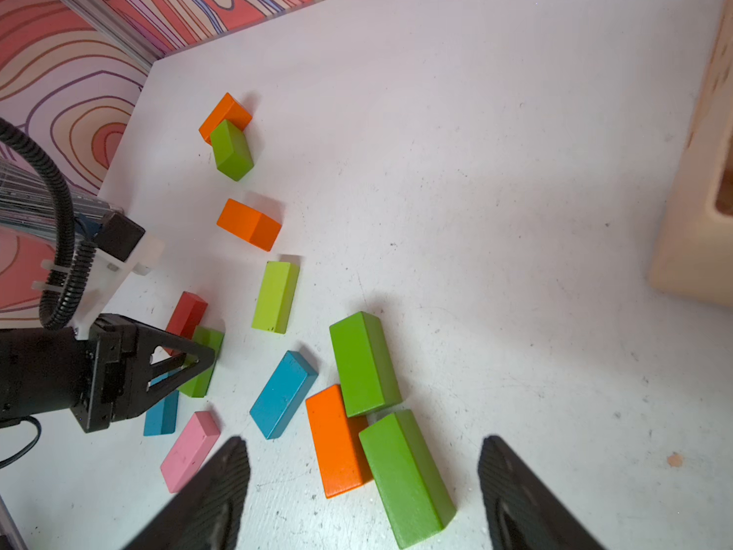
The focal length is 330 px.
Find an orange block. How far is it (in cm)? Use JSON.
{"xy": [335, 431], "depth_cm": 22.0}
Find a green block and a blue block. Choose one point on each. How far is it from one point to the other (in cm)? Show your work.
Green block: at (414, 495), depth ≈ 18.7 cm
Blue block: at (289, 384), depth ≈ 26.7 cm
Offset across the image ≈ 9.5 cm
Depth offset = 26.7 - 18.7 = 8.0 cm
Straight-line distance = sqrt(offset across the image^2 + depth offset^2) = sqrt(9.5^2 + 8.0^2) = 12.4 cm
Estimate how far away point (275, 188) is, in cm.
36.5
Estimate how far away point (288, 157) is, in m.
0.370
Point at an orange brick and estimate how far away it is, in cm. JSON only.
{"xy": [230, 110], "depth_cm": 40.5}
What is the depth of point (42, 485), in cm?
41.7
